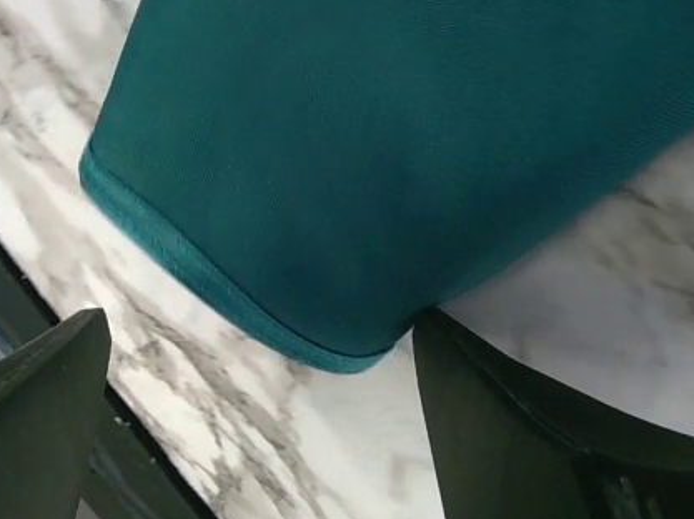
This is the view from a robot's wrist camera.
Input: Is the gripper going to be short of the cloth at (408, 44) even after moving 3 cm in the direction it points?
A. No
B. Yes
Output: A.
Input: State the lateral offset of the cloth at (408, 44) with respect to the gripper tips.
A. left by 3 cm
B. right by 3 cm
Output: B.
